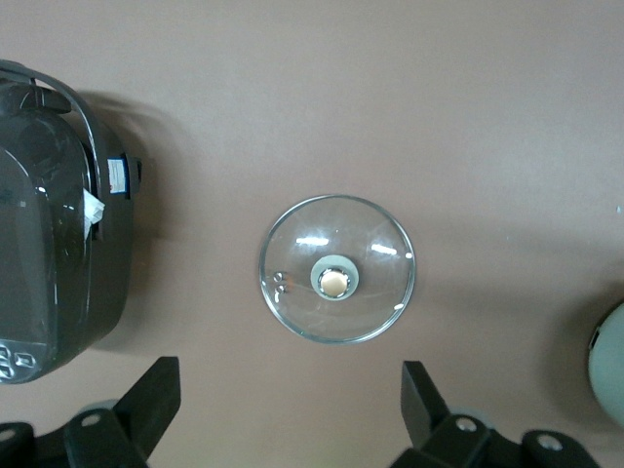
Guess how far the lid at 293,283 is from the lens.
Around 60.0 cm.
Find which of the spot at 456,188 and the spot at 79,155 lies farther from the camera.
The spot at 456,188.
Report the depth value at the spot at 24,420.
Around 68.1 cm.
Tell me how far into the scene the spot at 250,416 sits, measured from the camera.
Around 64.8 cm.
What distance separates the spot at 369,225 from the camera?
Around 57.7 cm.
